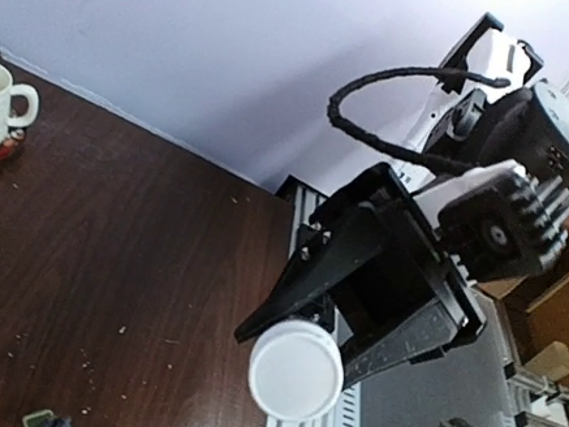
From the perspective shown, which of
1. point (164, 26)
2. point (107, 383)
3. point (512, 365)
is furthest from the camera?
point (512, 365)

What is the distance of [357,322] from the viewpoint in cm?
22.6

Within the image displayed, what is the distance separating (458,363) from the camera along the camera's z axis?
2.292ft

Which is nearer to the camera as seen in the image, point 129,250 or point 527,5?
point 129,250

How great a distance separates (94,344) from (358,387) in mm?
342

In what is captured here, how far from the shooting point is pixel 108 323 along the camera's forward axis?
43.0cm

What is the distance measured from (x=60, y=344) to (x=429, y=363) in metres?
0.55

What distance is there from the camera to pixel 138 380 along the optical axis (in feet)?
1.32

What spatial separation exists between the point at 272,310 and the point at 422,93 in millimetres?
618

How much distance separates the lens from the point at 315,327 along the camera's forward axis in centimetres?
13.5

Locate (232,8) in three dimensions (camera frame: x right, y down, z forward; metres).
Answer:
(-0.078, -0.323, 0.636)

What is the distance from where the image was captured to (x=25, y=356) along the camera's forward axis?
1.158 ft

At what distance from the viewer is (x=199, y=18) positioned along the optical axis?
0.65 meters

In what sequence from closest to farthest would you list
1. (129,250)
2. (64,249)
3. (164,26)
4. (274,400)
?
(274,400)
(64,249)
(129,250)
(164,26)

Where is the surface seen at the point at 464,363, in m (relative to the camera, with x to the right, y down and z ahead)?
(0.324, 0.264, 0.709)

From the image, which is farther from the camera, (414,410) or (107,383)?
(414,410)

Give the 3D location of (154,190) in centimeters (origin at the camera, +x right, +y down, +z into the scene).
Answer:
(-18.6, -3.3, 60.7)

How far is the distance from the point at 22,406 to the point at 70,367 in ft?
0.21

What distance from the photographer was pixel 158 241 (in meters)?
0.55

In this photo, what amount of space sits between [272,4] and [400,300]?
56.4cm

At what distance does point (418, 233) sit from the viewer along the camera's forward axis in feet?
0.66

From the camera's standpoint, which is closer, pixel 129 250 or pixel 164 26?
pixel 129 250

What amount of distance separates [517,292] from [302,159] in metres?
2.94
